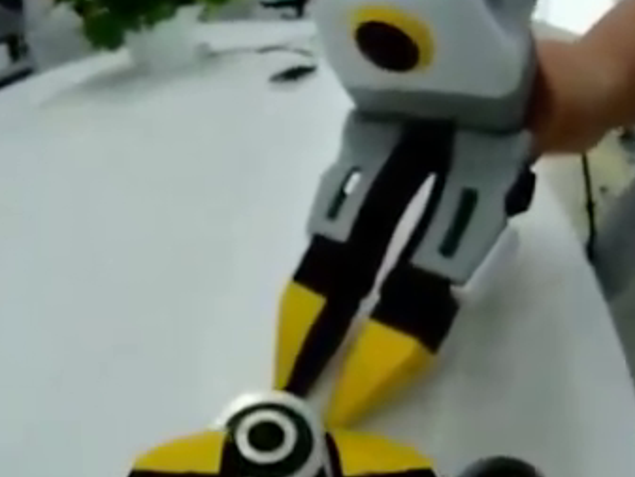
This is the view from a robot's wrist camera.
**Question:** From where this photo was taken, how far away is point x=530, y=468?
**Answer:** 108 mm

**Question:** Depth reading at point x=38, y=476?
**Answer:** 108 mm

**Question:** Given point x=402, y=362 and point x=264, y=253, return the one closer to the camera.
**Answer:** point x=402, y=362

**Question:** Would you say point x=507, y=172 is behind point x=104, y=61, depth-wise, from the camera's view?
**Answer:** nope

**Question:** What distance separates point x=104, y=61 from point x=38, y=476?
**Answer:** 1120 mm

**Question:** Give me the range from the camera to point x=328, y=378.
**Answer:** 164 mm

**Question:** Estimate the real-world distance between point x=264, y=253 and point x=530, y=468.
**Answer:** 179 mm

